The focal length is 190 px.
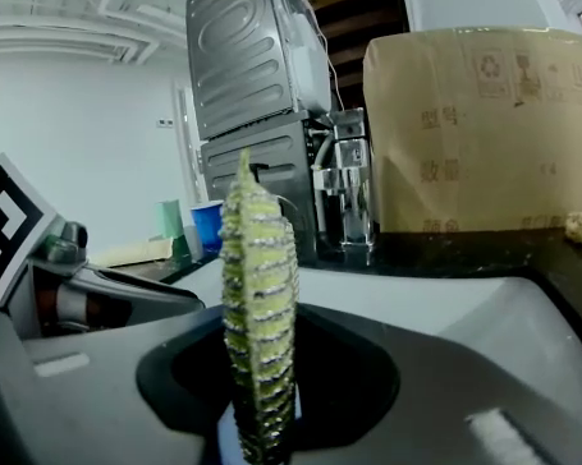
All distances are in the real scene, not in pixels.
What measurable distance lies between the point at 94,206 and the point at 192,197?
115.0 cm

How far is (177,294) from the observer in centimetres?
13.1

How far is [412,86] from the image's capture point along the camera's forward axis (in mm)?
199

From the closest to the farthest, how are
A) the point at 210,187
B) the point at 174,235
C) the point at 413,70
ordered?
the point at 413,70 < the point at 174,235 < the point at 210,187

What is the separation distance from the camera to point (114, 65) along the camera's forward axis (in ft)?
3.582

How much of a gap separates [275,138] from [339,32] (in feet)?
4.971

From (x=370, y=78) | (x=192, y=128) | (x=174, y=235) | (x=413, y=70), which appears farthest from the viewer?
(x=192, y=128)

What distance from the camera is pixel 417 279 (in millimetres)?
208

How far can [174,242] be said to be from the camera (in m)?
0.391

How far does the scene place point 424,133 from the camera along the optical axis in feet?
0.736

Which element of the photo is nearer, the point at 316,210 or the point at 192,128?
the point at 316,210

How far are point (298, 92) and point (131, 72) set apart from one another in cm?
233.1

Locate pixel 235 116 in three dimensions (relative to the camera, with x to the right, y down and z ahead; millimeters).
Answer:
(-200, -427, 617)

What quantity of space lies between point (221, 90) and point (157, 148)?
1.768 metres

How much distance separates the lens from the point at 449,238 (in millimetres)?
251

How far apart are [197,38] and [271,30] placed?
0.405m

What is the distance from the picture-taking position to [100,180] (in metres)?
1.307

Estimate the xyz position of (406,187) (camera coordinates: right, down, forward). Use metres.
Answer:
(0.178, -0.065, 0.271)

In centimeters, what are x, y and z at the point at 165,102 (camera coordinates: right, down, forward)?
(-150.7, -154.7, 172.9)

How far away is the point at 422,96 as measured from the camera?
200 mm

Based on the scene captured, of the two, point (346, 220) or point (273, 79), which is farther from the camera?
point (273, 79)

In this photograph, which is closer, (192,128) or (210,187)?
(210,187)

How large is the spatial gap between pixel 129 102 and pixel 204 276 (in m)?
2.416
